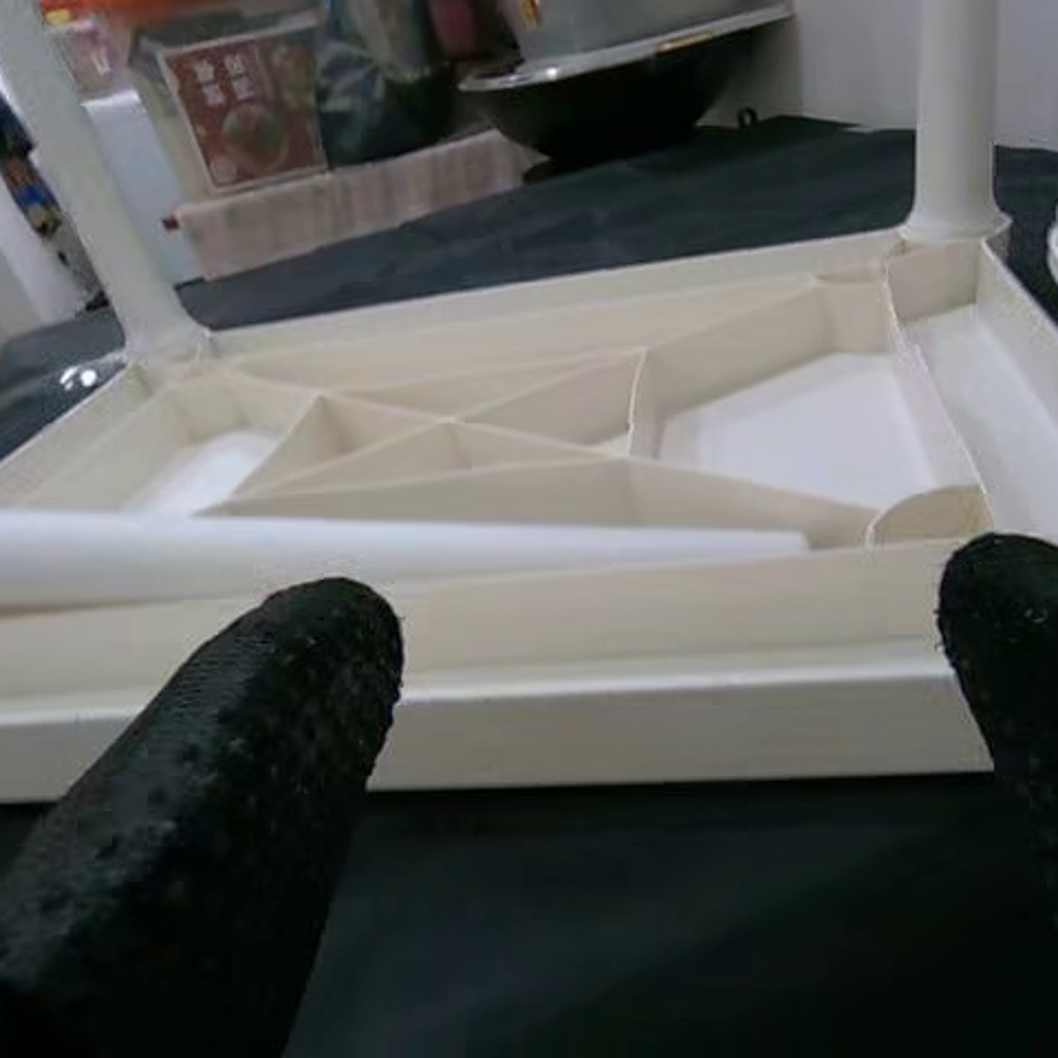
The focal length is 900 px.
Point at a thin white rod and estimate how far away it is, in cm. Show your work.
Pixel: (955, 208)
Edges: (918, 122), (995, 122)
Apparent size = 995 - 918 = 77 px
Real size: about 3.5 cm
Depth = focal length * real size / apparent size = 900 * 3.5 / 77 = 40.9 cm
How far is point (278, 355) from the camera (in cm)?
48.3
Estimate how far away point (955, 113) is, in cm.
39.8
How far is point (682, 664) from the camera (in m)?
0.224
